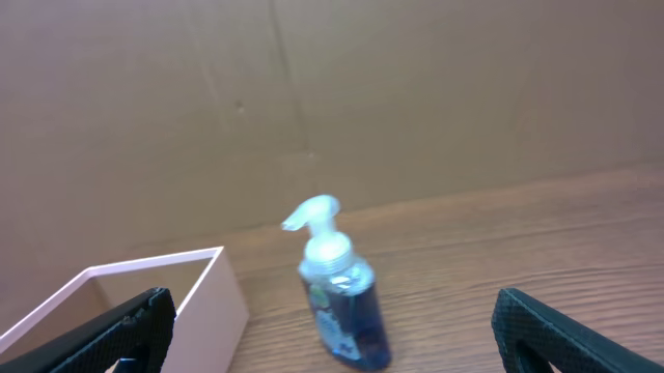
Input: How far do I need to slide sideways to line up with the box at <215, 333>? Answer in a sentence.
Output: The sideways correction needed to align the end effector with the box at <215, 333> is 0.115 metres left.
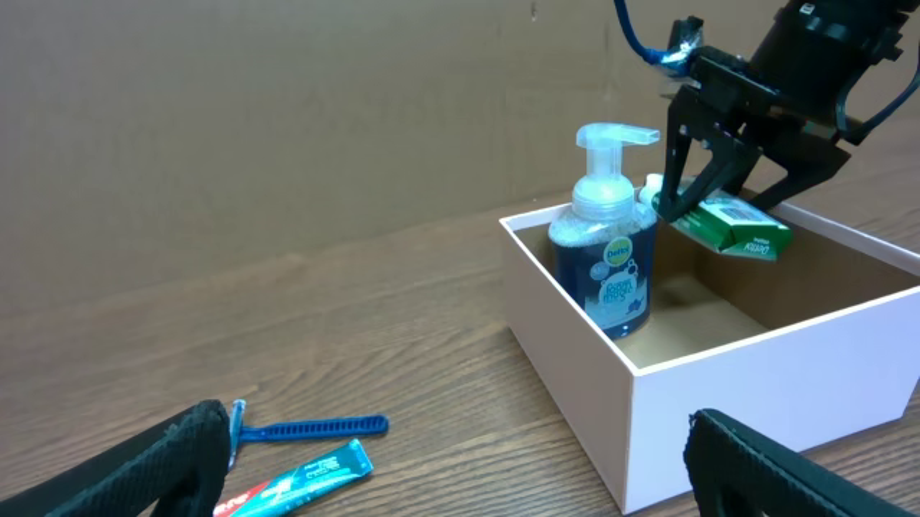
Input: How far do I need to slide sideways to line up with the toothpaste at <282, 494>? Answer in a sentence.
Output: The sideways correction needed to align the end effector with the toothpaste at <282, 494> is 0.107 metres left.
